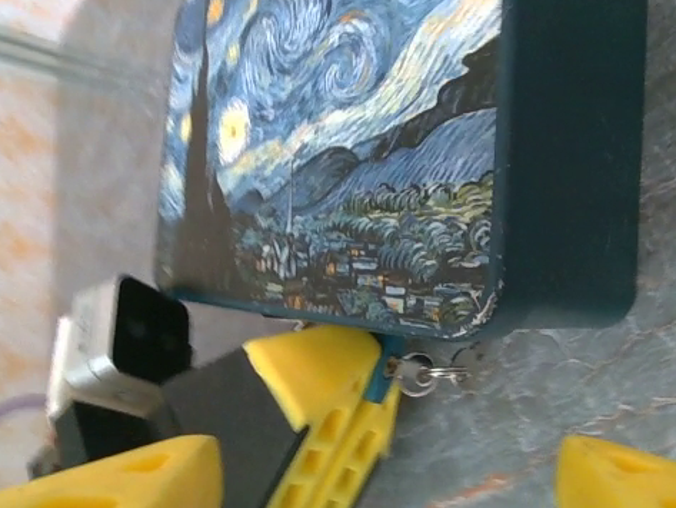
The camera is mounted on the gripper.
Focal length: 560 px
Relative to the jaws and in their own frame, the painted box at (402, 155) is 0.1 inches right, 1.4 inches up and 2.4 inches forward.
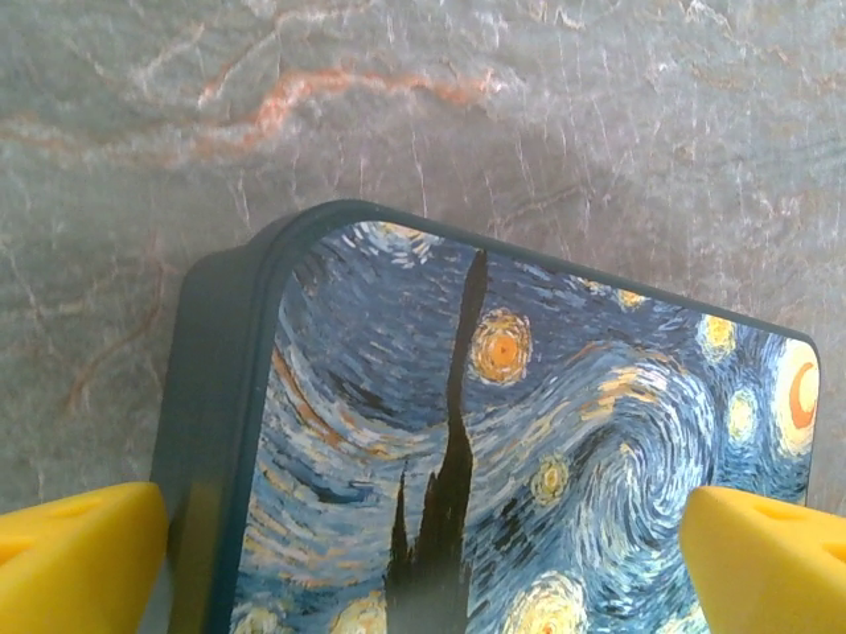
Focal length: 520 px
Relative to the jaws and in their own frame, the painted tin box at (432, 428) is 0.1 inches right, 0.6 inches up and 0.1 inches forward.
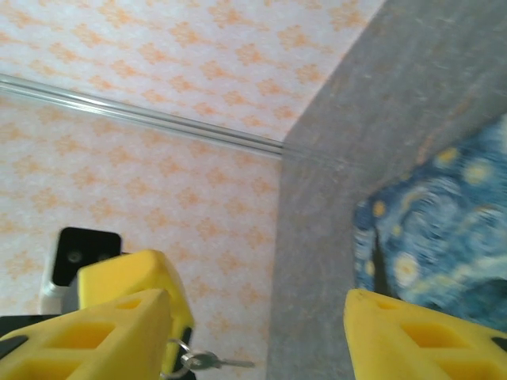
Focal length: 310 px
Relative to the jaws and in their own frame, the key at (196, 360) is 1.3 inches left, 3.1 inches down and 1.4 inches forward.
